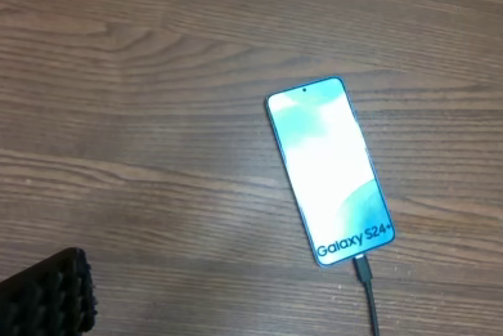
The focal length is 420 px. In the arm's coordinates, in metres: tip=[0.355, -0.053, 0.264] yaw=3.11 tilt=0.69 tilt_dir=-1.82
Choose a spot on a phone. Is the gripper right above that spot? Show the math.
Phone: pixel (324, 153)
Spot straight below the gripper: (233, 228)
Error right in the picture ≈ 0.077 m
Error up in the picture ≈ 0.065 m
Picture right, in the arm's axes = (cos(yaw), sin(yaw)) = (cos(3.11), sin(3.11)) = (-1.000, 0.032)
Picture up, in the arm's axes = (-sin(yaw), cos(yaw)) = (-0.032, -1.000)
Move = error right * picture right + error up * picture up = 0.077 * (-1.000, 0.032) + 0.065 * (-0.032, -1.000) = (-0.079, -0.063) m
Target = tip + move = (0.355, -0.053) + (-0.079, -0.063) = (0.276, -0.116) m
Length of the move = sqrt((-0.079)^2 + (-0.063)^2) = 0.101 m
Lined up (within 0.02 m)? 0.101 >= 0.02, so no
